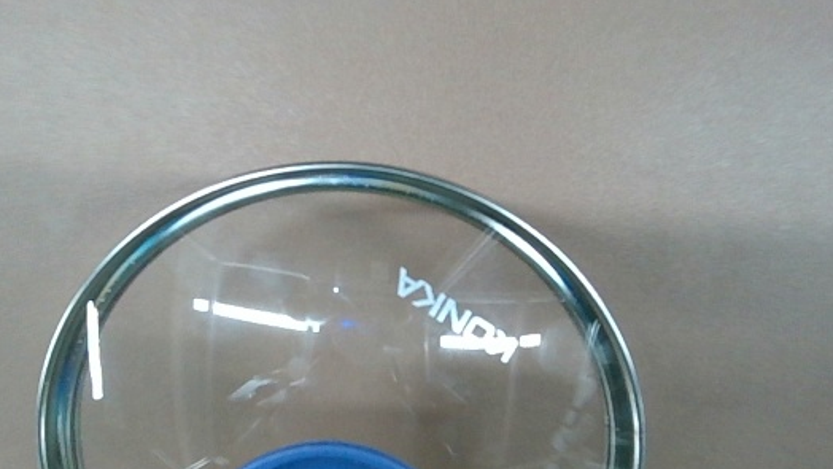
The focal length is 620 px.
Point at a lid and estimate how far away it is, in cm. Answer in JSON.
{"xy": [366, 306], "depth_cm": 23.0}
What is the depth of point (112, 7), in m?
0.222
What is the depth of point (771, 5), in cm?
21.5
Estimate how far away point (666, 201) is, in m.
0.230
